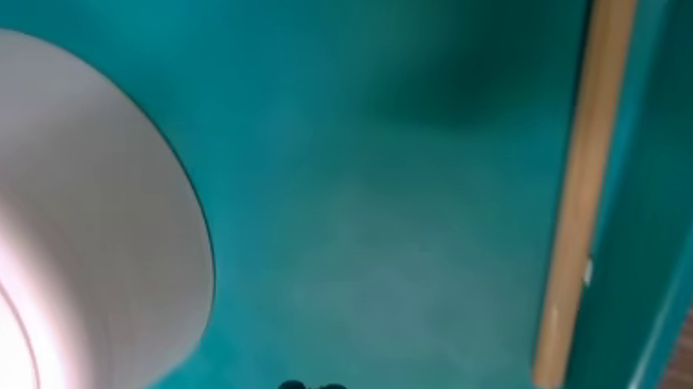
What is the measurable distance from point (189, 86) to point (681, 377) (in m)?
0.137

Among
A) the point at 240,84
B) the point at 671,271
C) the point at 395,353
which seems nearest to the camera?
the point at 671,271

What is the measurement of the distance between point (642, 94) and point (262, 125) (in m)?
0.081

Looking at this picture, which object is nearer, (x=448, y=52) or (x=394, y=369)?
(x=448, y=52)

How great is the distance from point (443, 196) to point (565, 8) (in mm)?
46

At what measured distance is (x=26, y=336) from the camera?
0.395 ft

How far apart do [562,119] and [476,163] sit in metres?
0.020

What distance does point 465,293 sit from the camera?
0.478 feet

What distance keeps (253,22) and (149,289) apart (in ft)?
0.220

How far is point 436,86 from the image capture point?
5.02 inches

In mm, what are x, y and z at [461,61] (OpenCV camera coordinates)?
(24, -28, 124)

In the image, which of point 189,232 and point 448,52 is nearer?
point 448,52

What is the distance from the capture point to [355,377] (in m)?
0.165

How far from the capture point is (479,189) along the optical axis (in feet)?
0.440

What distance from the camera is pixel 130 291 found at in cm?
13.4

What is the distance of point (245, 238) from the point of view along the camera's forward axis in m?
0.155

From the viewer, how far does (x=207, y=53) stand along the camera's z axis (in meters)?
0.137

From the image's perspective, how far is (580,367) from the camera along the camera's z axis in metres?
0.143

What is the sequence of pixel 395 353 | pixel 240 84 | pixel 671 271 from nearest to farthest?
pixel 671 271, pixel 240 84, pixel 395 353

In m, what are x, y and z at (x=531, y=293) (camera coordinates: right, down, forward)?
(0.043, 0.023, 0.141)

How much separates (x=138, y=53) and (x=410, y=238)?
80 mm

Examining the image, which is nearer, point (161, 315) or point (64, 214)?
point (64, 214)

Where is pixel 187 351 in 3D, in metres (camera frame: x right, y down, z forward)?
(-0.046, 0.046, 0.170)
